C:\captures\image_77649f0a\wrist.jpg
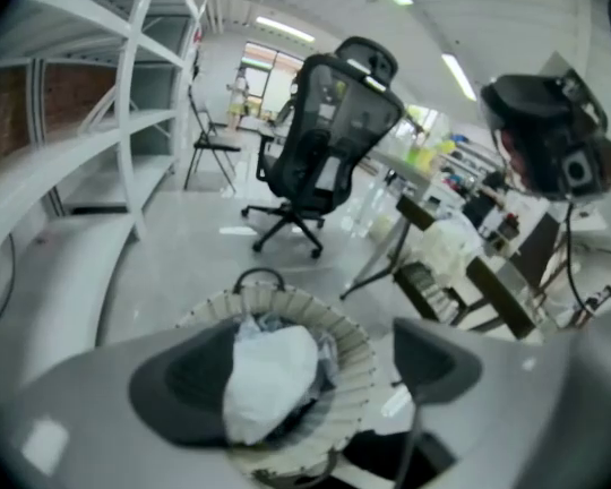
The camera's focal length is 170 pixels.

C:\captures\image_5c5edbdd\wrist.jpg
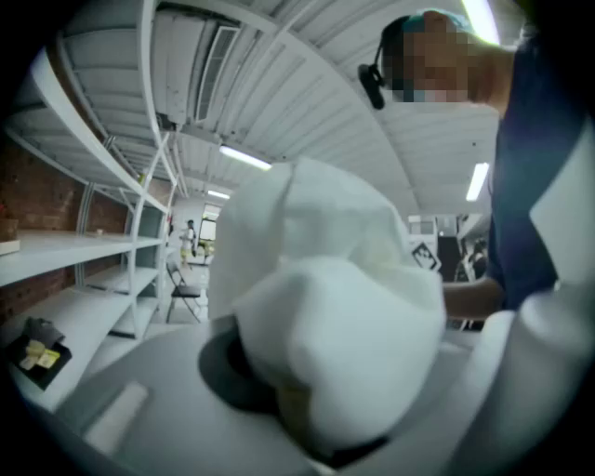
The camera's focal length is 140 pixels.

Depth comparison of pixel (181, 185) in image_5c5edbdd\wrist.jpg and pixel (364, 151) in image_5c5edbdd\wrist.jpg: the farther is pixel (181, 185) in image_5c5edbdd\wrist.jpg.
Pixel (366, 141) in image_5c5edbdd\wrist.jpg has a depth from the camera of 1.779 m.
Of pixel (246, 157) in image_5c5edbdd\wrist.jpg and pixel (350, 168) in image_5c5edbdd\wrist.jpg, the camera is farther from pixel (350, 168) in image_5c5edbdd\wrist.jpg.
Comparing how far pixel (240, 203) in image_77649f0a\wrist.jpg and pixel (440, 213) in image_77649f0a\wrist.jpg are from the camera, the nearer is pixel (440, 213) in image_77649f0a\wrist.jpg.
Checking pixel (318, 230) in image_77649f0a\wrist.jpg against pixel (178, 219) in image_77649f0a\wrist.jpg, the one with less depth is pixel (178, 219) in image_77649f0a\wrist.jpg.
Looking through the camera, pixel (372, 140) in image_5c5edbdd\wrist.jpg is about 1.729 m away.
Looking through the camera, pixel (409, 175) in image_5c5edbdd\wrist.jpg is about 2.271 m away.
